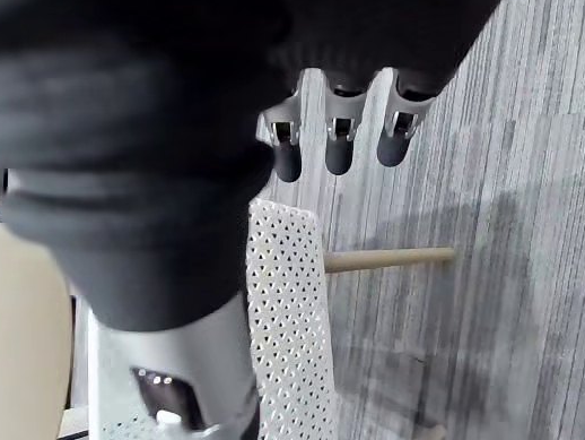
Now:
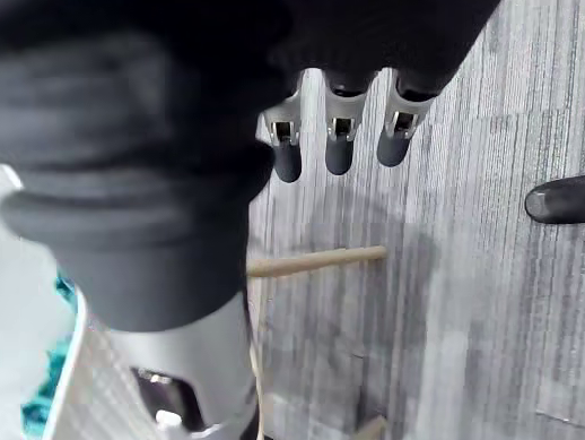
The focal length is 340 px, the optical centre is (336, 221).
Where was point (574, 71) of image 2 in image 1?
out of view
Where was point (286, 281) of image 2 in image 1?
[347, 277]
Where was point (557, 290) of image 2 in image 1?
out of view
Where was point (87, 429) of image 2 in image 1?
hidden
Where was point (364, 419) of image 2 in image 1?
[422, 424]
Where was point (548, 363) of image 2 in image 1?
out of view
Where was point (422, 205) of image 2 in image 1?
[499, 206]
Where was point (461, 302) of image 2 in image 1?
[538, 313]
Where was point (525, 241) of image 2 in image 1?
out of view
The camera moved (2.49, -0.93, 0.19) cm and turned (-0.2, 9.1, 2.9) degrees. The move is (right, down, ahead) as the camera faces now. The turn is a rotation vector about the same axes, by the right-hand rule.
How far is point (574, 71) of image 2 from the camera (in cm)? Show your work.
Match in image 1: out of view, so can't triangulate
Estimated depth: about 51.8 cm
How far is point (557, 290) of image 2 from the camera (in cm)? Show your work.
Match in image 1: out of view, so can't triangulate
Estimated depth: about 53.5 cm
